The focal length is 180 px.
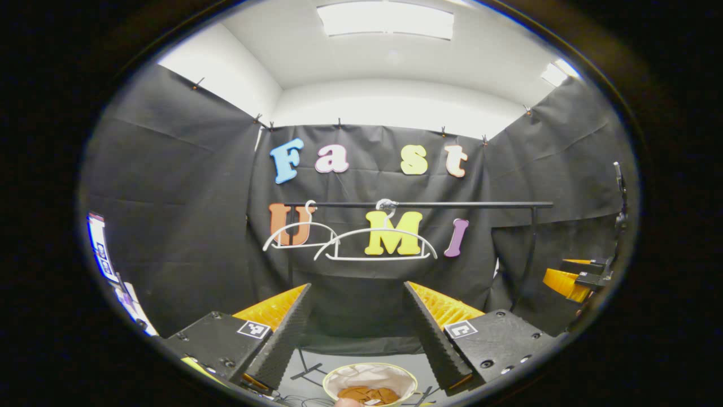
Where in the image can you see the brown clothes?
[364, 394]

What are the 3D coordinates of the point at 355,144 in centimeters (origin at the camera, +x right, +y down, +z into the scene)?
(-3.7, -49.8, 121.8)

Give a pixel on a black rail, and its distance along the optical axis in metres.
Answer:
(418, 204), 0.468 metres

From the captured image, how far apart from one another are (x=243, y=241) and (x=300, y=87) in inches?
107.99

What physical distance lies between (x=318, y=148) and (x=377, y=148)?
0.426 meters

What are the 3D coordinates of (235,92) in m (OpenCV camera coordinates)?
(-1.576, -1.628, 1.388)

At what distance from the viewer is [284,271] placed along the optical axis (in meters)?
1.094

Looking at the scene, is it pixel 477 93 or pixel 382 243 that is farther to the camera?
pixel 477 93

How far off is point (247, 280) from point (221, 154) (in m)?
0.969

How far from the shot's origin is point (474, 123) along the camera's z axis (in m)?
1.465

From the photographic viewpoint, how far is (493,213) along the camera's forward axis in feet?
2.999

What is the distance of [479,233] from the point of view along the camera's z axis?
3.359ft

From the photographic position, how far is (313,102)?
6.825 feet

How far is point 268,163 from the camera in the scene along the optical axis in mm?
1217

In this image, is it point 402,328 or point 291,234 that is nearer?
point 291,234

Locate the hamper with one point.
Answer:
[334, 380]

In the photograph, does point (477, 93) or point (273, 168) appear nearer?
point (273, 168)

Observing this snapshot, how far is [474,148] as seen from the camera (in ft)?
3.501

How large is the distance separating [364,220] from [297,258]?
0.511 meters

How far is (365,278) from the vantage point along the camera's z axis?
104.8 cm
